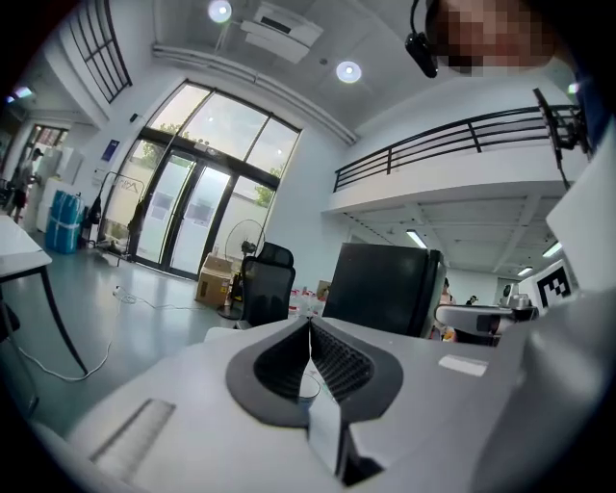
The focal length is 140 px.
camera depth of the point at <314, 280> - 3.36 m
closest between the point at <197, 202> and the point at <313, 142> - the point at <197, 202>
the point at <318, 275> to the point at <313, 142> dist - 3.39 m
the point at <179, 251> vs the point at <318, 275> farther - the point at <318, 275>
